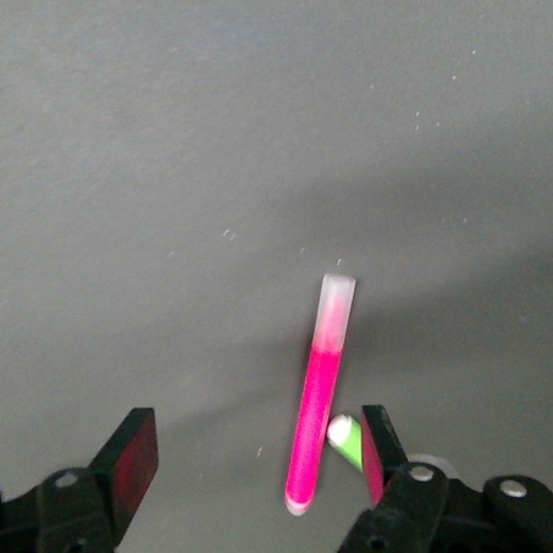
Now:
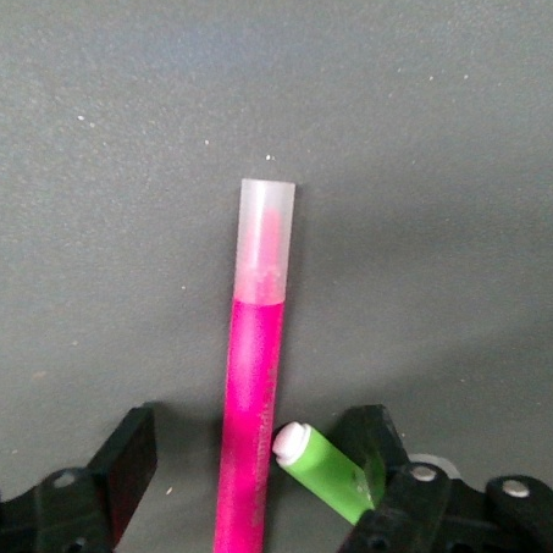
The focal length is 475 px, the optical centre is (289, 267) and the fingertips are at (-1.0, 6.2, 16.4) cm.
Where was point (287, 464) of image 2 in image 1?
[335, 445]
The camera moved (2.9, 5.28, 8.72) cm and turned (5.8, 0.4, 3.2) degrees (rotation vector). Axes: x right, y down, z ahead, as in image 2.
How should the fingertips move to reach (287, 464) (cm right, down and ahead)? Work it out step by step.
Match in image 1: (335, 445)
Lens distortion: small
Corrected for the turn = (335, 445) rotated by (-5.8, -0.4, -3.2) degrees = (345, 499)
Shift in x = 345 - 287 = 58 px
Pixels from centre = 345 - 289 = 56 px
Depth = (focal length * move right - pixels from centre * move ahead) / shift = (475 * 2.9 - 56 * 8.72) / 58 = (1377.5 - 488.32) / 58 = 889.18 / 58 = 15.3 cm
Right of the camera = (x - centre x) * depth / focal length = (287 - 289) * 15.3 / 475 = -0.1 cm
Down from the camera = (y - centre y) * depth / focal length = (464 - 267) * 15.3 / 475 = 6.3 cm
From the fingertips = (right, down, depth) - fingertips = (-0.1, 6.3, 15.3) - (-1.0, 6.2, 16.4) = (0.9, 0.1, -1.1) cm
Would closing now pinch that exact spot? yes
